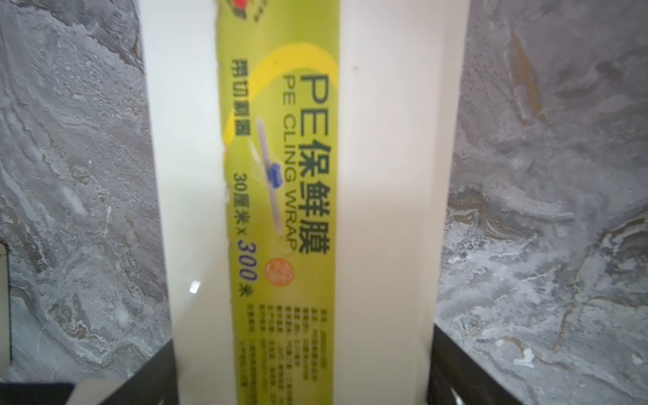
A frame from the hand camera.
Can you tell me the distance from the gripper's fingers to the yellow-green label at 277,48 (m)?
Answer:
0.094 m
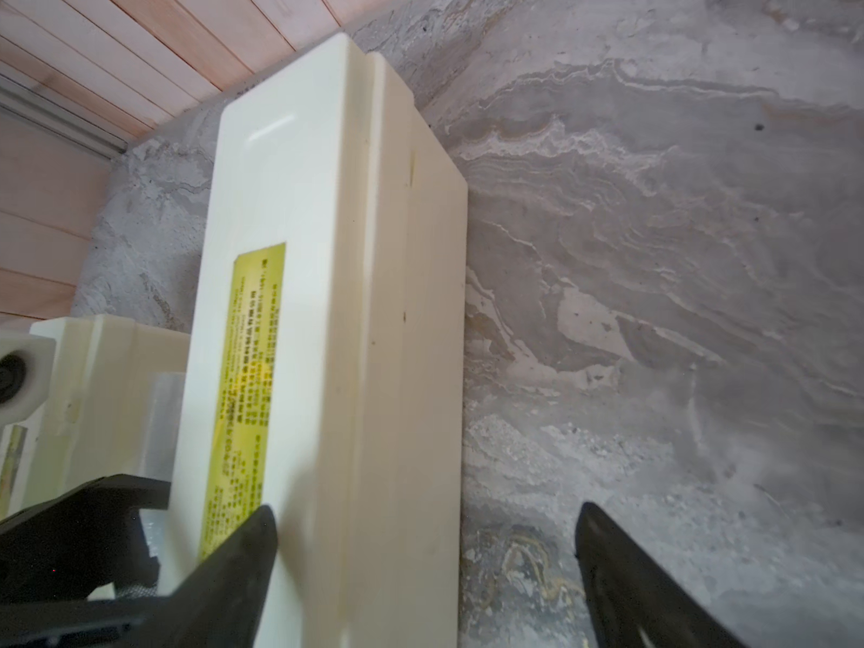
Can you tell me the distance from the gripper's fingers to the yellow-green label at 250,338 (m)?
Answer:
0.082 m
